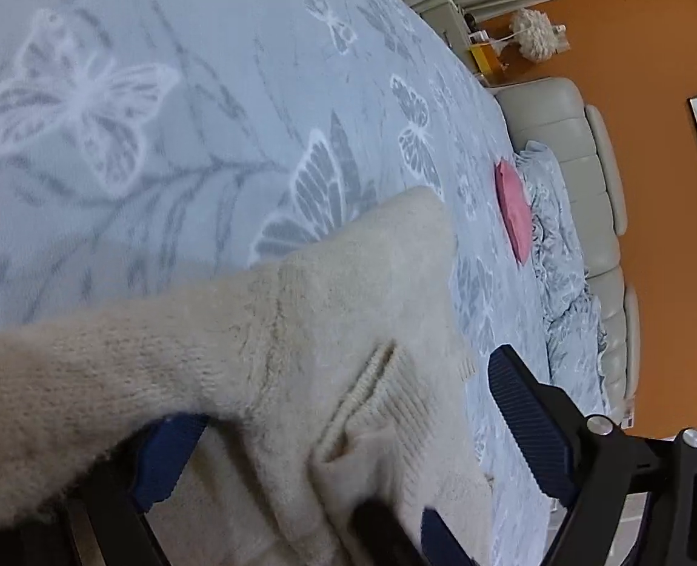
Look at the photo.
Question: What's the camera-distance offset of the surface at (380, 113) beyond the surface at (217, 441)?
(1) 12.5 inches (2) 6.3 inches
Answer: 2

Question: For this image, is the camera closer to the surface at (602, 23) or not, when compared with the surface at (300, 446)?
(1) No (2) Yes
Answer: 1

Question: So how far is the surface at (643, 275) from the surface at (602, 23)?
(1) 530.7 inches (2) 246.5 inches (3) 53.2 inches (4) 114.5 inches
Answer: 3

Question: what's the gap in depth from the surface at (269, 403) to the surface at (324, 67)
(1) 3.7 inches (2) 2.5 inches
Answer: 1

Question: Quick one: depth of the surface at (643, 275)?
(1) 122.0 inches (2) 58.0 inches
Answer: 2

